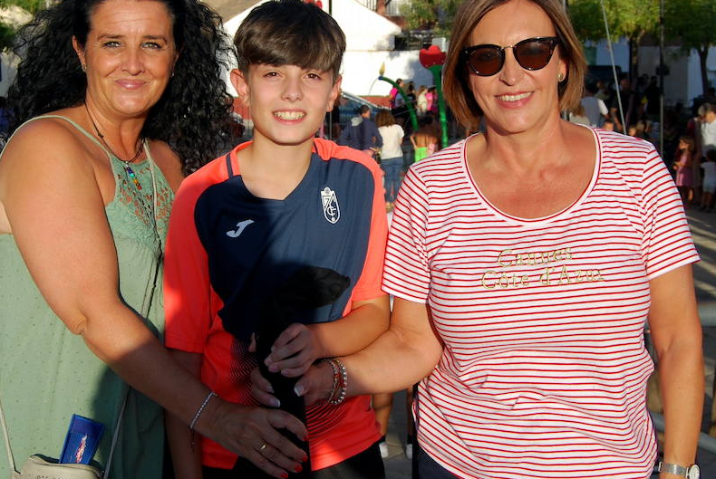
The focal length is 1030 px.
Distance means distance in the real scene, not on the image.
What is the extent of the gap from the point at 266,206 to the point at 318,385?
0.36m

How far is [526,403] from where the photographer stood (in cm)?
204

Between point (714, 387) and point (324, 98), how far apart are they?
18.5ft

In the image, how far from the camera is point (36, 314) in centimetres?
193

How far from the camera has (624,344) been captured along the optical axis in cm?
203

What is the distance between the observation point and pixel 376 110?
2009 cm

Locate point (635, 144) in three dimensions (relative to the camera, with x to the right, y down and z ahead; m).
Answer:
(0.56, -0.19, 2.08)

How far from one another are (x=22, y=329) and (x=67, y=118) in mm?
413

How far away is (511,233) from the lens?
2025mm

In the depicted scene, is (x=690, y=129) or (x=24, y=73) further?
(x=690, y=129)

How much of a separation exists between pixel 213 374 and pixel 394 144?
14.7m

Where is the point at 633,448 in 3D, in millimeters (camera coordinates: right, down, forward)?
(545, 414, 2083)

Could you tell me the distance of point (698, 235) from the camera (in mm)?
14507

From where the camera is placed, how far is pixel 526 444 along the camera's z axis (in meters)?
2.05

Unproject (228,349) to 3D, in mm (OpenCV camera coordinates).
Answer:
(-250, 213, 1997)

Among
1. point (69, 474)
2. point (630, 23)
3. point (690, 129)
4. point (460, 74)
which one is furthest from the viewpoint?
point (630, 23)

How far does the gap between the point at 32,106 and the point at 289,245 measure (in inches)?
26.0

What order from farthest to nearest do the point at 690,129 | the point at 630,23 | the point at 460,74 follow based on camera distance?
1. the point at 630,23
2. the point at 690,129
3. the point at 460,74

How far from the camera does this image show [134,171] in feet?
6.81

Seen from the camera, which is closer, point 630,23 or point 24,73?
point 24,73

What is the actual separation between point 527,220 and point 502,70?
12.7 inches

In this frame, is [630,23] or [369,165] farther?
[630,23]

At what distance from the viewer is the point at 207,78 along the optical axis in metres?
2.34
